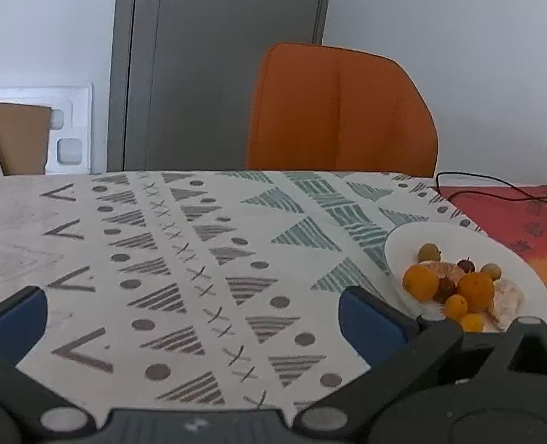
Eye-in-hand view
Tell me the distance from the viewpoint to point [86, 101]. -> 155.2 centimetres
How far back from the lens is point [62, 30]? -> 140.0 centimetres
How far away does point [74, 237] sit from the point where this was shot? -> 41.5 centimetres
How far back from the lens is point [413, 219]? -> 59.8 centimetres
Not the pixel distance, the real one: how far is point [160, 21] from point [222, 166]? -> 68.8 centimetres
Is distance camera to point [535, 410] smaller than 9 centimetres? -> yep
